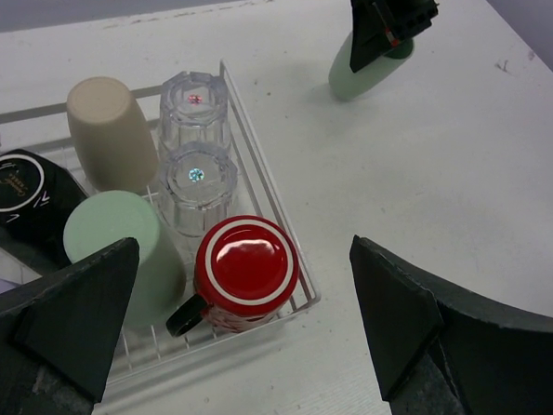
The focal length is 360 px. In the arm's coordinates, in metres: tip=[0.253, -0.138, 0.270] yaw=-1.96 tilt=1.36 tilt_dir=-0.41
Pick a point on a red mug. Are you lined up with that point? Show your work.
Red mug: pixel (246, 274)
Spot straight below the gripper: (219, 350)
Error right in the image ≈ 0.014 m
Error up in the image ≈ 0.037 m
Image right, in the arm's axes = (cos(yaw), sin(yaw)) = (cos(-1.96), sin(-1.96)) = (-0.379, -0.925)
Image up, in the arm's axes = (-sin(yaw), cos(yaw)) = (0.925, -0.379)
Move = error right × image right + error up × image up = 0.014 × (-0.379, -0.925) + 0.037 × (0.925, -0.379) = (0.029, -0.027) m
Goal = tip + move = (0.253, -0.138) + (0.029, -0.027) = (0.282, -0.165) m
Length of the move = √(0.029² + (-0.027)²) = 0.040 m
Lined up (within 0.02 m)? 0.040 ≥ 0.02, so no
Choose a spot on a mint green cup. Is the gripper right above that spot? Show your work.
Mint green cup: pixel (111, 216)
Spot straight below the gripper: (219, 350)
Error right in the image ≈ -0.079 m
Error up in the image ≈ 0.056 m
Image right, in the arm's axes = (cos(yaw), sin(yaw)) = (cos(-1.96), sin(-1.96)) = (-0.379, -0.925)
Image up, in the arm's axes = (-sin(yaw), cos(yaw)) = (0.925, -0.379)
Move = error right × image right + error up × image up = -0.079 × (-0.379, -0.925) + 0.056 × (0.925, -0.379) = (0.082, 0.052) m
Goal = tip + move = (0.253, -0.138) + (0.082, 0.052) = (0.335, -0.086) m
Length of the move = √(0.082² + 0.052²) = 0.097 m
Lined up (within 0.02 m)? 0.097 ≥ 0.02, so no
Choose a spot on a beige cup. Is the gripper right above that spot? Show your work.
Beige cup: pixel (113, 144)
Spot straight below the gripper: (219, 350)
Error right in the image ≈ -0.104 m
Error up in the image ≈ 0.145 m
Image right, in the arm's axes = (cos(yaw), sin(yaw)) = (cos(-1.96), sin(-1.96)) = (-0.379, -0.925)
Image up, in the arm's axes = (-sin(yaw), cos(yaw)) = (0.925, -0.379)
Move = error right × image right + error up × image up = -0.104 × (-0.379, -0.925) + 0.145 × (0.925, -0.379) = (0.174, 0.041) m
Goal = tip + move = (0.253, -0.138) + (0.174, 0.041) = (0.427, -0.097) m
Length of the move = √(0.174² + 0.041²) = 0.179 m
Lined up (within 0.02 m)? 0.179 ≥ 0.02, so no
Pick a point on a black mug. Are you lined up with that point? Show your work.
Black mug: pixel (23, 197)
Spot straight below the gripper: (219, 350)
Error right in the image ≈ -0.146 m
Error up in the image ≈ 0.074 m
Image right, in the arm's axes = (cos(yaw), sin(yaw)) = (cos(-1.96), sin(-1.96)) = (-0.379, -0.925)
Image up, in the arm's axes = (-sin(yaw), cos(yaw)) = (0.925, -0.379)
Move = error right × image right + error up × image up = -0.146 × (-0.379, -0.925) + 0.074 × (0.925, -0.379) = (0.124, 0.107) m
Goal = tip + move = (0.253, -0.138) + (0.124, 0.107) = (0.377, -0.031) m
Length of the move = √(0.124² + 0.107²) = 0.164 m
Lined up (within 0.02 m)? 0.164 ≥ 0.02, so no
